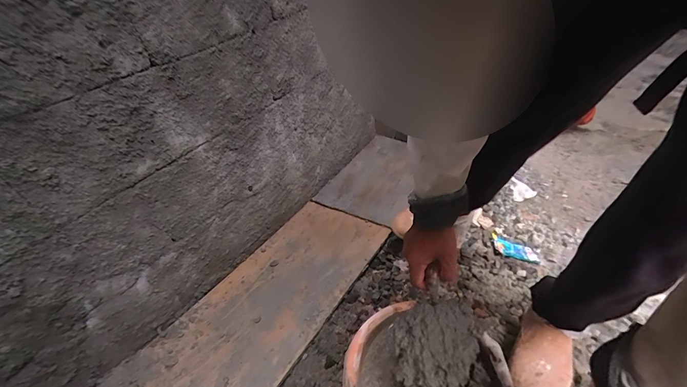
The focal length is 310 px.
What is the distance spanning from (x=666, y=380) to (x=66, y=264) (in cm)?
87.4

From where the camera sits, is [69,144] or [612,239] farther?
[69,144]

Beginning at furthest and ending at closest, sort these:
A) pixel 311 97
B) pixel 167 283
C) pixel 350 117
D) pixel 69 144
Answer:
pixel 350 117 > pixel 311 97 > pixel 167 283 > pixel 69 144

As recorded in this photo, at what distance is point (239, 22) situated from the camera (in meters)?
0.772

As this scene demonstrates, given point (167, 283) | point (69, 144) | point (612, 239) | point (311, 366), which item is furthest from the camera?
point (167, 283)

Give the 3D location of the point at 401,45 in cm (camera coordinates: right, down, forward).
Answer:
(23.8, -60.7, 127.2)

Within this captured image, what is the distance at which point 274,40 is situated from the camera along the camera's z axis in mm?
871

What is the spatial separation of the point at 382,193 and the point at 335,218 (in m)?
0.228

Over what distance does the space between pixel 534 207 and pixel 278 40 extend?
3.575 ft

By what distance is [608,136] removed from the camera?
1509 millimetres

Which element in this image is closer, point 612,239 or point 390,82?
point 612,239

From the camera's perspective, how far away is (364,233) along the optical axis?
42.07 inches

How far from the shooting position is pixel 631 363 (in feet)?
0.874

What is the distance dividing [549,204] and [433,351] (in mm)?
1056

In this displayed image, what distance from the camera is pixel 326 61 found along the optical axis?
1.079 metres

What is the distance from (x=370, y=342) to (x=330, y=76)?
0.893 metres

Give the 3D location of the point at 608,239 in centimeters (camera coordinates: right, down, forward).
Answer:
(37.6, 6.6, 43.8)

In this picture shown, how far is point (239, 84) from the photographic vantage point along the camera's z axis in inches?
32.20

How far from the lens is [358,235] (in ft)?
3.498

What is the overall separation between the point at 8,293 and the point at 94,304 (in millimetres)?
152

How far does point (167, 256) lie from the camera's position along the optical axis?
788 mm

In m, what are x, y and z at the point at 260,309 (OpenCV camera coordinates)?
(-0.232, 0.324, 0.866)

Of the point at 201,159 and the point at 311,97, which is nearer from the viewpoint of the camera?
the point at 201,159
